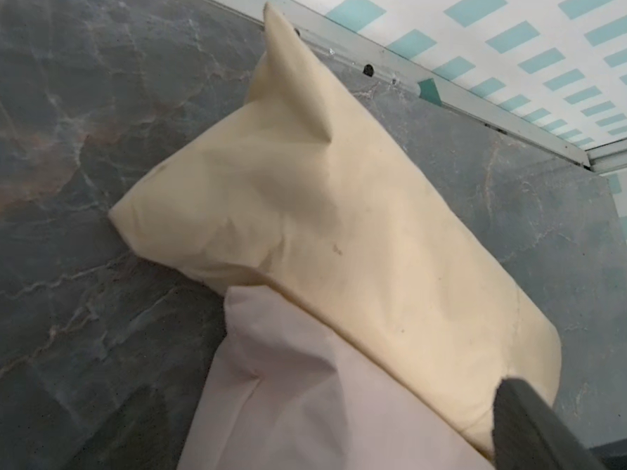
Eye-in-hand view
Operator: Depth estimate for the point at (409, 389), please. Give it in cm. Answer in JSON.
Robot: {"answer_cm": 14.9}
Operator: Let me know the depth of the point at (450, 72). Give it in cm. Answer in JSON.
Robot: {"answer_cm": 35.3}
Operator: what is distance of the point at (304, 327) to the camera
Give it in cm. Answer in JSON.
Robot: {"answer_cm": 12.7}
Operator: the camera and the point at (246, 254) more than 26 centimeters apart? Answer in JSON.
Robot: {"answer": false}
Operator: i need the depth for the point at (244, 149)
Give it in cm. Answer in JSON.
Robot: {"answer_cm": 12.1}
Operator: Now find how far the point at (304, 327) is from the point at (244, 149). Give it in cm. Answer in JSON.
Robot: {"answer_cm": 4.6}
